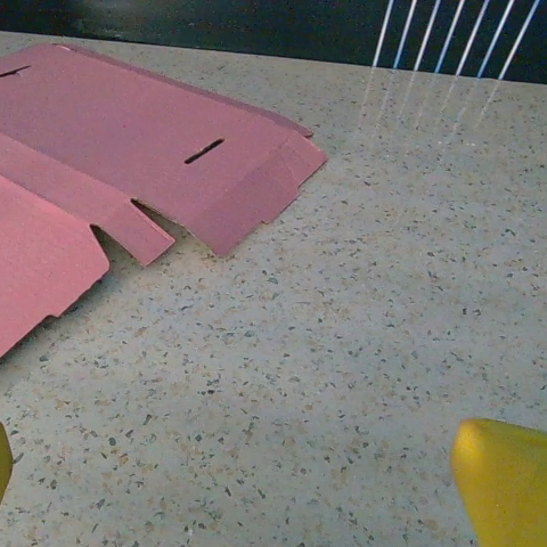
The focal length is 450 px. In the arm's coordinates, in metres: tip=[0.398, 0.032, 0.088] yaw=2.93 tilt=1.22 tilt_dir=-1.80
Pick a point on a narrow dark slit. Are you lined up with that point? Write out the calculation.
Narrow dark slit: at (217, 141)
Where the gripper would land, going straight down: (219, 541)
Error right in the picture ≈ -0.004 m
Error up in the picture ≈ 0.223 m
Picture right, in the arm's axes = (cos(yaw), sin(yaw)) = (cos(2.93), sin(2.93)) = (-0.978, 0.210)
Picture up, in the arm's axes = (-sin(yaw), cos(yaw)) = (-0.210, -0.978)
Move = error right · picture right + error up · picture up = -0.004 · (-0.978, 0.210) + 0.223 · (-0.210, -0.978) = (-0.043, -0.219) m
Goal = tip + move = (0.398, 0.032) + (-0.043, -0.219) = (0.355, -0.187) m
Distance to move = √((-0.043)² + (-0.219)²) = 0.223 m
Lined up (within 0.02 m)? 0.223 ≥ 0.02, so no
